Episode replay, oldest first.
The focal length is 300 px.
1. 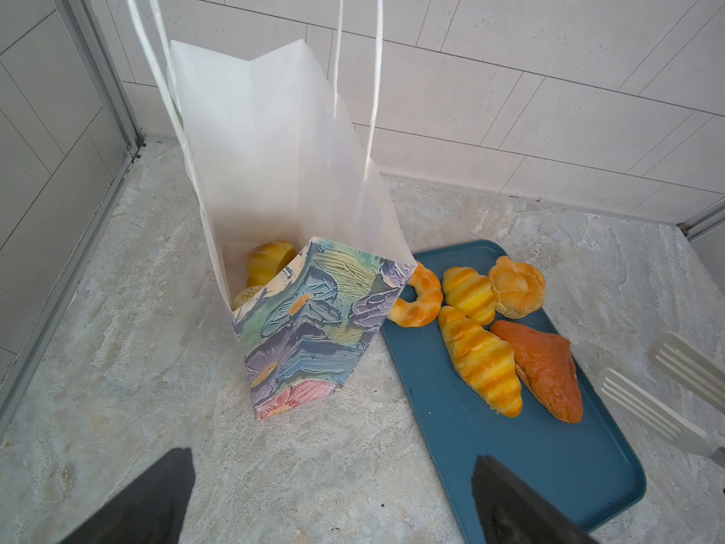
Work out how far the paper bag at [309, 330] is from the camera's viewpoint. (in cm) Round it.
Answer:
It's about 22 centimetres away.
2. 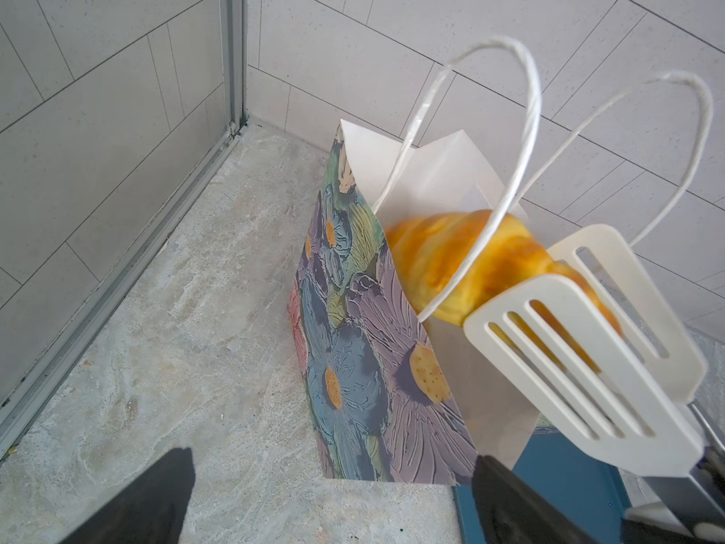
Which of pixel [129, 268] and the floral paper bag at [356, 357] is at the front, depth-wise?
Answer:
I'd say the floral paper bag at [356, 357].
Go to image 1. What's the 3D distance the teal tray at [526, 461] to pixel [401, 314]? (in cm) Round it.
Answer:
Straight line: 23 centimetres.
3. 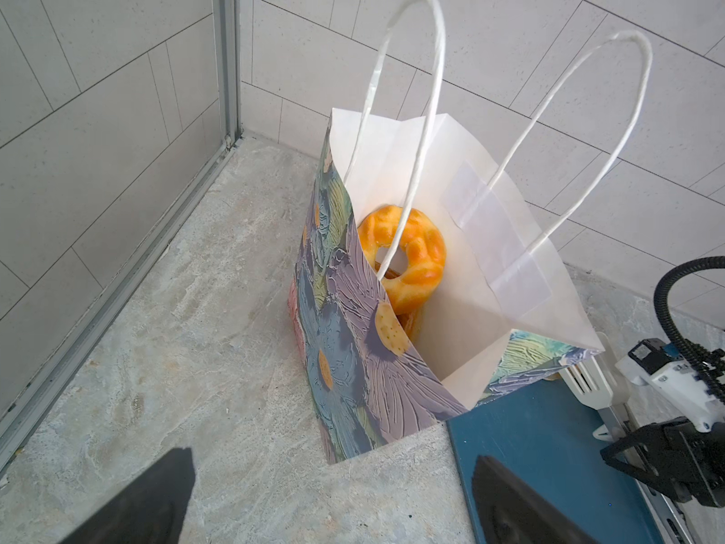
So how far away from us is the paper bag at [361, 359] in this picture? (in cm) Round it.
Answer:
Roughly 19 centimetres.
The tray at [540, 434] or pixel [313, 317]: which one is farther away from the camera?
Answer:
The tray at [540, 434] is more distant.
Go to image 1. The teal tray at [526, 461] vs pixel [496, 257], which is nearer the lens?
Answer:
I'd say the teal tray at [526, 461].
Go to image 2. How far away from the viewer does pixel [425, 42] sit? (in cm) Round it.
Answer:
About 47 centimetres from the camera.
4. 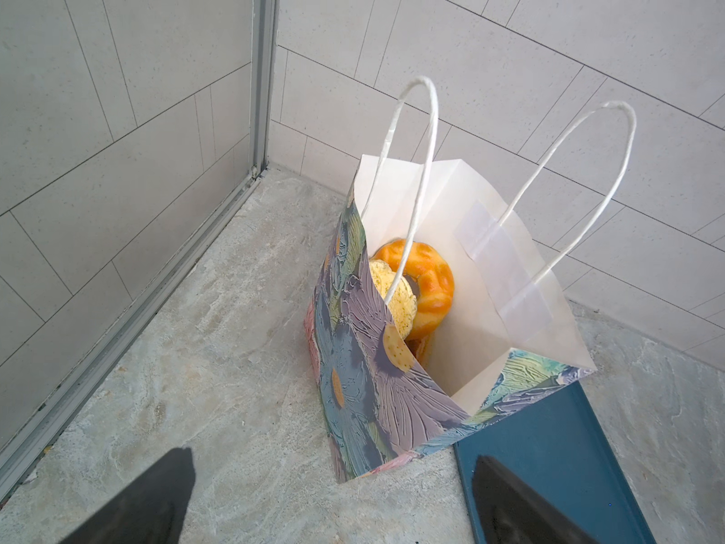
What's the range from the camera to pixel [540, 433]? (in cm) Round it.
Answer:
That's 47 centimetres.
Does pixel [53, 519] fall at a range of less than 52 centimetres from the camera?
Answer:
Yes.
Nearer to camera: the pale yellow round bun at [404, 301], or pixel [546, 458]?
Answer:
The closer one is the pale yellow round bun at [404, 301].
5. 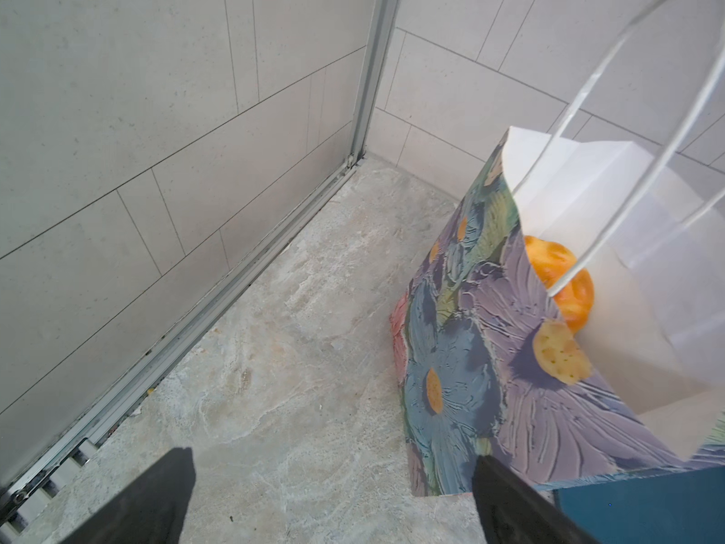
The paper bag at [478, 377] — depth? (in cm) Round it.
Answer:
23 centimetres, roughly.
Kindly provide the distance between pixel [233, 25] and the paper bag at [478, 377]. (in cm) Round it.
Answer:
About 36 centimetres.
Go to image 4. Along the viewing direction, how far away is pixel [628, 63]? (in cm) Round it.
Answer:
Looks like 47 centimetres.
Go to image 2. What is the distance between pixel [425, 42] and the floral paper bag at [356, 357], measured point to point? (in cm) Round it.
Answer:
Best guess: 46 centimetres.
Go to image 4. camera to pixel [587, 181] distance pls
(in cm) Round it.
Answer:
Pixel [587, 181] sits about 59 centimetres away.
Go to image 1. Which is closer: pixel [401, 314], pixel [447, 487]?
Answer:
Pixel [447, 487] is nearer.
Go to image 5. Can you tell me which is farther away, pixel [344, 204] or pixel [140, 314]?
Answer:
Pixel [344, 204] is further.
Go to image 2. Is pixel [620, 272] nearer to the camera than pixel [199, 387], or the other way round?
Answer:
Pretty sure it's pixel [620, 272].
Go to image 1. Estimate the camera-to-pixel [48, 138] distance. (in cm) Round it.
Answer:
38 centimetres, roughly.
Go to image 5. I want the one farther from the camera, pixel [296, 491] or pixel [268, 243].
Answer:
pixel [268, 243]
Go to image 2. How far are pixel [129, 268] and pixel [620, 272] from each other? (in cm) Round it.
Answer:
About 51 centimetres.
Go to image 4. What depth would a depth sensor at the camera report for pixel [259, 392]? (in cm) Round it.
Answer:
Somewhere near 37 centimetres.
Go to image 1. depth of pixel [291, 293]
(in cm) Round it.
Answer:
Estimated at 17 centimetres.
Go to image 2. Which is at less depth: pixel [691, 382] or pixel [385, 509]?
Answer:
Pixel [691, 382] is in front.
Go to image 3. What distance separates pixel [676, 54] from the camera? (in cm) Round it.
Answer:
Roughly 47 centimetres.
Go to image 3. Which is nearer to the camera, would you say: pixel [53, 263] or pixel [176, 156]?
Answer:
Looks like pixel [53, 263].
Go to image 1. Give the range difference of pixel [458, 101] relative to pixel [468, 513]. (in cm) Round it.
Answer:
Estimated 20 centimetres.
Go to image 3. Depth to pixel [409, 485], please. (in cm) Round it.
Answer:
That's 35 centimetres.
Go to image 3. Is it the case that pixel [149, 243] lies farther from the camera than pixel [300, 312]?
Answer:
Yes.
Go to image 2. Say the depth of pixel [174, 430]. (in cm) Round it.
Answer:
It's roughly 30 centimetres from the lens.
